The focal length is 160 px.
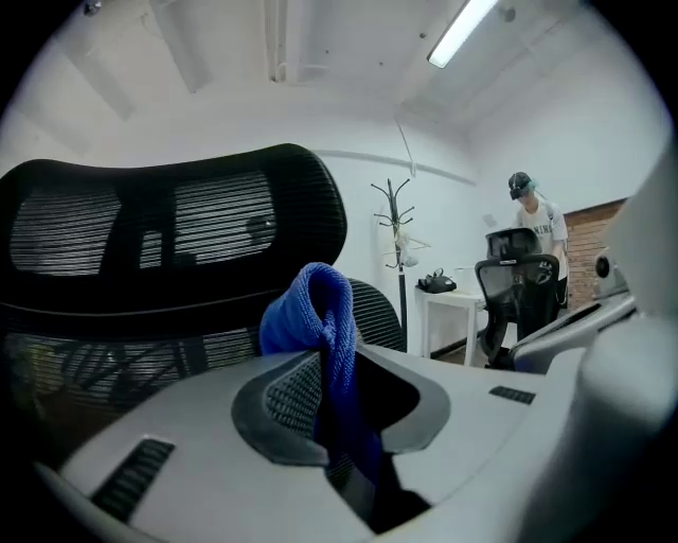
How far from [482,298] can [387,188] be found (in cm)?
125.5

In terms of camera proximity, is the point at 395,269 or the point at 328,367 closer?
the point at 328,367

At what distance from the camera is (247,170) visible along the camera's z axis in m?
0.111

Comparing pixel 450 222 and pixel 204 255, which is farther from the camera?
pixel 450 222

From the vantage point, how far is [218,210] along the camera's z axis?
0.336 ft

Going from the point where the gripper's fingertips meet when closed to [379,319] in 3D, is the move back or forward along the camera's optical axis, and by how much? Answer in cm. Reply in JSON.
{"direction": "forward", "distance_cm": 6.3}

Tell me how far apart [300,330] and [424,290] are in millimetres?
1558

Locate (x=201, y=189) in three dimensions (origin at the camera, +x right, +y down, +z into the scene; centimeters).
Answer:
(-11.0, -6.6, 9.9)

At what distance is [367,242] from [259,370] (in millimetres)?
1358

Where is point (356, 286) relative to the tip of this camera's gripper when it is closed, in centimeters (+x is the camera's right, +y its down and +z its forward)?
(1.3, -3.5, 6.2)

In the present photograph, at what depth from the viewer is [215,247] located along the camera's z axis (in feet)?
0.326

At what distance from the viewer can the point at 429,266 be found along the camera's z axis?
1474mm

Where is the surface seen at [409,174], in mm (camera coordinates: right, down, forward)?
(783, -1031, 1499)

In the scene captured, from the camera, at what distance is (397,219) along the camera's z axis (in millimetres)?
1171

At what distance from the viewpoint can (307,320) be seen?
86 millimetres

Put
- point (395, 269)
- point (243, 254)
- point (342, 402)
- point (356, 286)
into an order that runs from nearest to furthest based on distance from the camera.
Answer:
point (342, 402), point (243, 254), point (356, 286), point (395, 269)

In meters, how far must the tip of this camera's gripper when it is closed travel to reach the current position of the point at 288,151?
0.161

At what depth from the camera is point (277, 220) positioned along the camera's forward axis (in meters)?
0.109

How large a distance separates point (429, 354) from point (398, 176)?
1858 millimetres

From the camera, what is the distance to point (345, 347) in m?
0.090

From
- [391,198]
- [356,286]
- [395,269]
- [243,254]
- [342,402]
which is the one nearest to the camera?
[342,402]

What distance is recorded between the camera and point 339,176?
134.6 centimetres

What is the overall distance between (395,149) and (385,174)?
39.9 centimetres

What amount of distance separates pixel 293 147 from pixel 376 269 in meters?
1.308

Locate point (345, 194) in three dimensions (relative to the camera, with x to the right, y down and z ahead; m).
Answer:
(0.079, -0.669, 1.347)

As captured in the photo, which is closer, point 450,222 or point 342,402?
point 342,402

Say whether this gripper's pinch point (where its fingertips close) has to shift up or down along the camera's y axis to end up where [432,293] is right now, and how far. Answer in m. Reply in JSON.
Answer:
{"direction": "down", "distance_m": 0.160}
